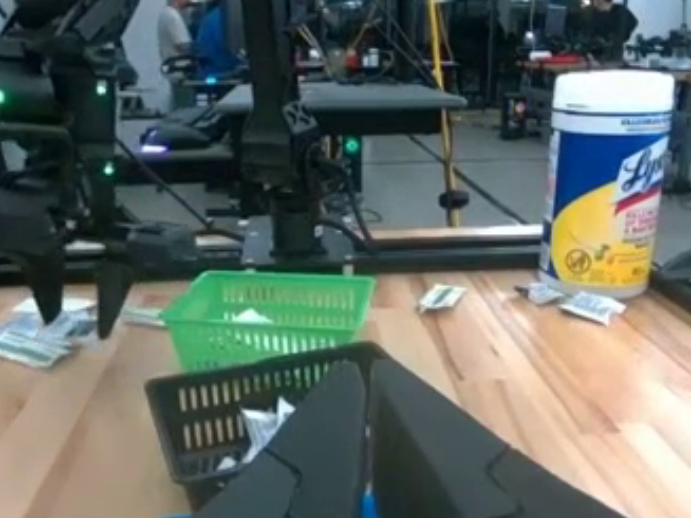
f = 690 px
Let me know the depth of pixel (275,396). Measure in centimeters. roughly 43.9 centimeters
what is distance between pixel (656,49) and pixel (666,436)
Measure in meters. roughly 3.984 meters
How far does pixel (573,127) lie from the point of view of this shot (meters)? roughly 0.647 meters
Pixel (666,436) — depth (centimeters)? roughly 44.9 centimeters
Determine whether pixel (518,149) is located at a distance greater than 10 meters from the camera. nope
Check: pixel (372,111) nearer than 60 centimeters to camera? nope
